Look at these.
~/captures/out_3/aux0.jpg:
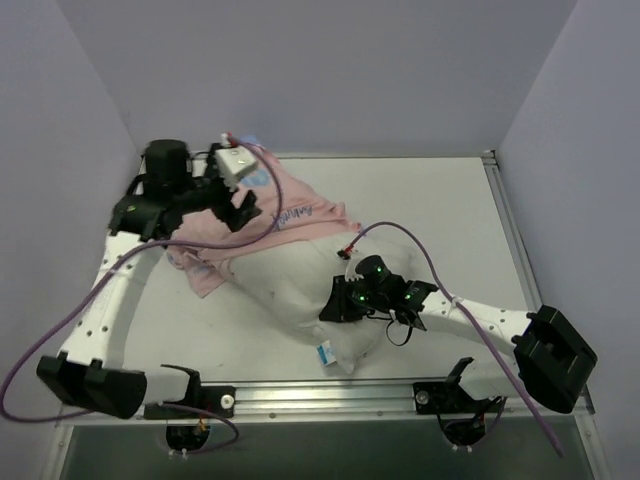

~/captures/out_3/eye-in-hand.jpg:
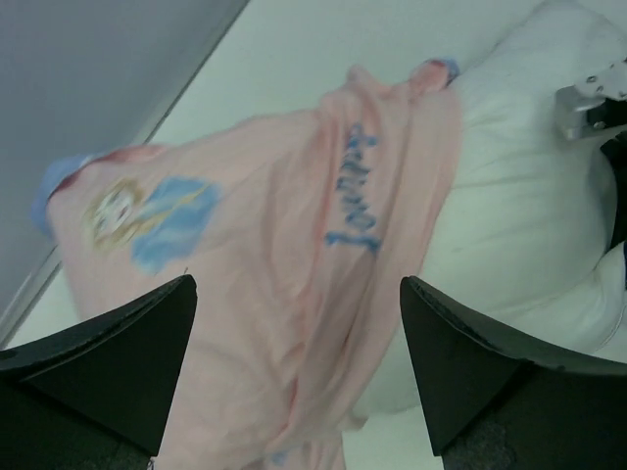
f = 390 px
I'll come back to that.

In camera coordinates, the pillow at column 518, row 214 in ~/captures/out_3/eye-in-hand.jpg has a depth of 28.1cm.
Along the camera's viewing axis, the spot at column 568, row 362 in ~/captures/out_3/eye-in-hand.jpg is 6.7cm out.
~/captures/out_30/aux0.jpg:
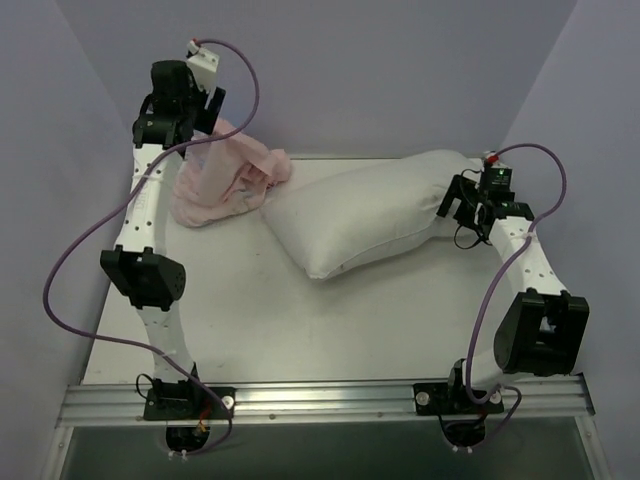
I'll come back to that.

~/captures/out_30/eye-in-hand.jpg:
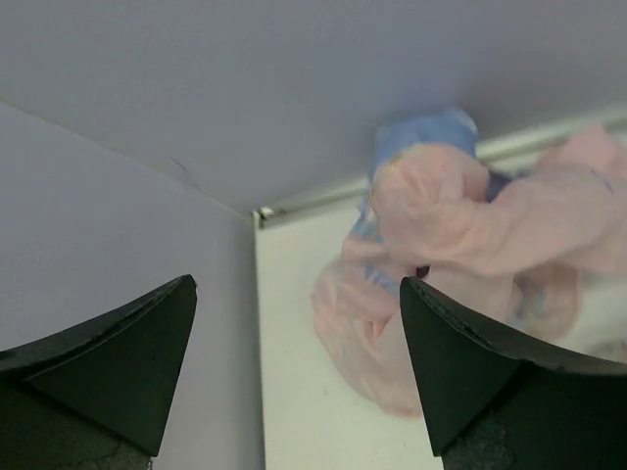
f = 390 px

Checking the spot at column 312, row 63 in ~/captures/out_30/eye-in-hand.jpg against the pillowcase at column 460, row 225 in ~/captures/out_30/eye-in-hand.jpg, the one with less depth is the pillowcase at column 460, row 225 in ~/captures/out_30/eye-in-hand.jpg.
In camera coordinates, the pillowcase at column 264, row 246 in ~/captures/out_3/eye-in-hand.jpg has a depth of 29.6cm.
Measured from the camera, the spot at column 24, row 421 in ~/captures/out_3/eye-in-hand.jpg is 6.1cm away.
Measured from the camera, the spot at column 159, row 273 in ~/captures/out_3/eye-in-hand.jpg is 30.6cm away.
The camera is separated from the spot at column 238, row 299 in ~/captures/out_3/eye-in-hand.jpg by 28.9cm.
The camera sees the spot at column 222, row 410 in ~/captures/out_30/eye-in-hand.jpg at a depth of 52.3cm.
